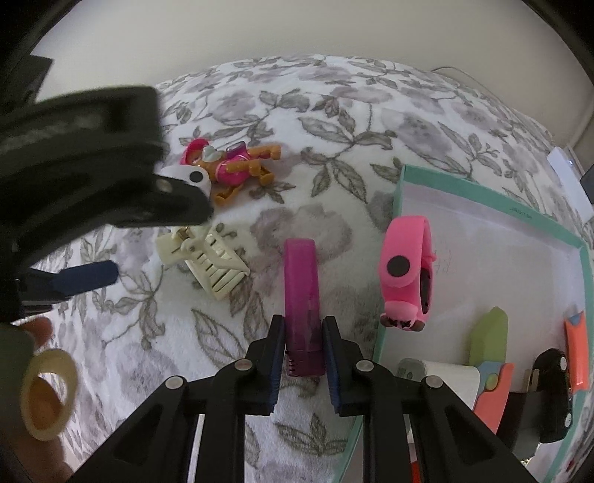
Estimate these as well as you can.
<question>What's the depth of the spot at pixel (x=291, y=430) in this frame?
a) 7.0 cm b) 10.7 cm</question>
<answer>b</answer>
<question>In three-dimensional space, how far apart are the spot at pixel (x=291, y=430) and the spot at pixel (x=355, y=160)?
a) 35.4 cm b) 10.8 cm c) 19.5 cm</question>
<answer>c</answer>
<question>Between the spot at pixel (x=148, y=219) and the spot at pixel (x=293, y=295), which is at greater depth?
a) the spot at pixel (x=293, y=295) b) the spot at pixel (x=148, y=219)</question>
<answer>a</answer>
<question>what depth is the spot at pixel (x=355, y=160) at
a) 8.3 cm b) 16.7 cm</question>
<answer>b</answer>
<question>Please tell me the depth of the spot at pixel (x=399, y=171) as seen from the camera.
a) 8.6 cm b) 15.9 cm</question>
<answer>b</answer>
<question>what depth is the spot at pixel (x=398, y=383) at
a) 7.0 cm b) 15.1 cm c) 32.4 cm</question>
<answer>a</answer>
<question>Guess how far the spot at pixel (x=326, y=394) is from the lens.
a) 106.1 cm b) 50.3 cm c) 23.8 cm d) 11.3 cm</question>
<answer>d</answer>
